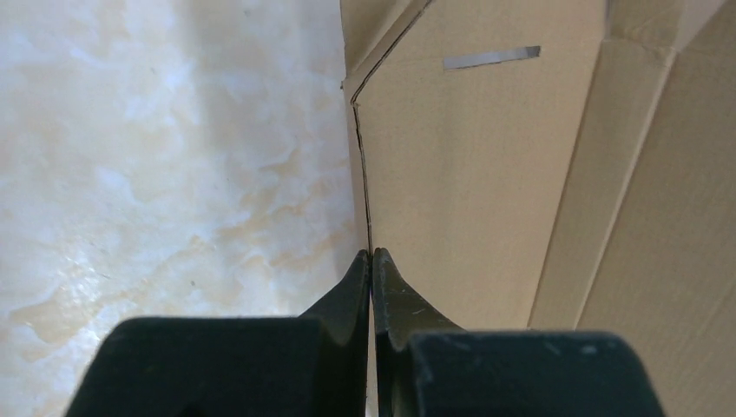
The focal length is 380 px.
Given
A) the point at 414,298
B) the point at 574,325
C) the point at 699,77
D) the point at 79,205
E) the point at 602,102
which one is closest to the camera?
the point at 414,298

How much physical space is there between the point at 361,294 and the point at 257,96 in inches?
6.78

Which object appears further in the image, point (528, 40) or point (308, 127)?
point (308, 127)

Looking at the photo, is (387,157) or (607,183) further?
(607,183)

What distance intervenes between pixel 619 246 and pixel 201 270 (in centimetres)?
23.3

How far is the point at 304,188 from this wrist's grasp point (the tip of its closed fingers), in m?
0.105

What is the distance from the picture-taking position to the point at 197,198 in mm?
220

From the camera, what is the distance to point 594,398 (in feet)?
0.097

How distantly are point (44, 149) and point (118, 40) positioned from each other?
71mm

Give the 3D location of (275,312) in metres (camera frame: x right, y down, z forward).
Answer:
(-0.063, 0.066, 0.238)

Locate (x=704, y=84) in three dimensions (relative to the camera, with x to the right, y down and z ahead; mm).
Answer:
(130, -49, 146)

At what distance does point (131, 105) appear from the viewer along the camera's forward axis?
8.17 inches

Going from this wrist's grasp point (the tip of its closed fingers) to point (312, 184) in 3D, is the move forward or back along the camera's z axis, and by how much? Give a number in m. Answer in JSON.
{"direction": "forward", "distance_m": 0.091}

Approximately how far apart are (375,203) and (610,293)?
145mm

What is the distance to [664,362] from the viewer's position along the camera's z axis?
192mm

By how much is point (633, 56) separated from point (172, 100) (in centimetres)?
23.6

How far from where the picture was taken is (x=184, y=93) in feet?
0.706

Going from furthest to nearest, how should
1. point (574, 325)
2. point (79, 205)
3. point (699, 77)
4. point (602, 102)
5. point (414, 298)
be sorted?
point (574, 325) > point (79, 205) > point (602, 102) > point (699, 77) > point (414, 298)

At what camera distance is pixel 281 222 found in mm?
236

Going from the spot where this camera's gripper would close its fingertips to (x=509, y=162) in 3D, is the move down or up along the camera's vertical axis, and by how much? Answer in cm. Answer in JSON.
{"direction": "up", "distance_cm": 4.2}

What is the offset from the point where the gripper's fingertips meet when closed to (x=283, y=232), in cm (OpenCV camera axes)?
(-5.7, -0.4, 8.7)

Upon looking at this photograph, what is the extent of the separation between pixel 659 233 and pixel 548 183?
0.055 meters

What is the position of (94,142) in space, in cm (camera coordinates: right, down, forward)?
(-15.4, -3.6, 20.3)

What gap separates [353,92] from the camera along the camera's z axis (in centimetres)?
14.1

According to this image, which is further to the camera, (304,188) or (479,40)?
(304,188)

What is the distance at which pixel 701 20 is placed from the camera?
0.150 m

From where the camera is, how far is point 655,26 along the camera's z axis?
0.158 metres
